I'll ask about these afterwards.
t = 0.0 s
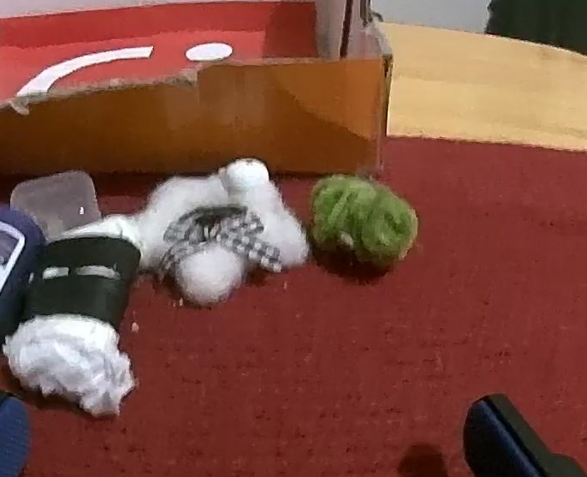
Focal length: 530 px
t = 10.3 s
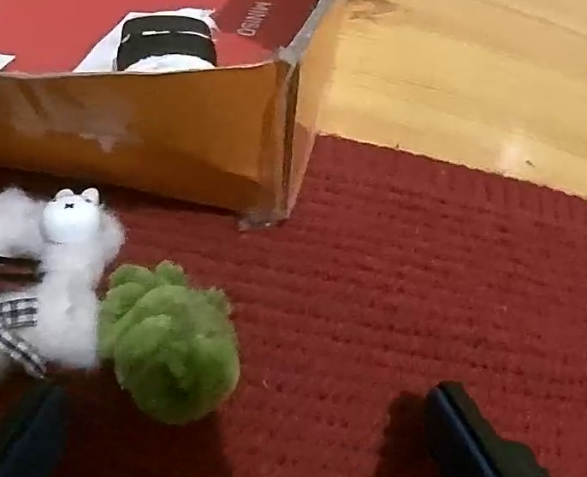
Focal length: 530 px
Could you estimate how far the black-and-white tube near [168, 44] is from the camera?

About 15.9 cm.

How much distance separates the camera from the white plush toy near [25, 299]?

About 11.4 cm.

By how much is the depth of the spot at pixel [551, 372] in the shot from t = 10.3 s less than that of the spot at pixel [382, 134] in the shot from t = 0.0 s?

8.5 cm.

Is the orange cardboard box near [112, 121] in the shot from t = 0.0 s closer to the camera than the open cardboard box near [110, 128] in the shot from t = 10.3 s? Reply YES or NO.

NO.

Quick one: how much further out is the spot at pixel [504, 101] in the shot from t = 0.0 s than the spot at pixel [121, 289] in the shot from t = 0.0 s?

About 19.5 cm.

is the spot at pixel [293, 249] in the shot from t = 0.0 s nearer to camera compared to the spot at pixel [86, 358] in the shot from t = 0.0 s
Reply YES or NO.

NO.

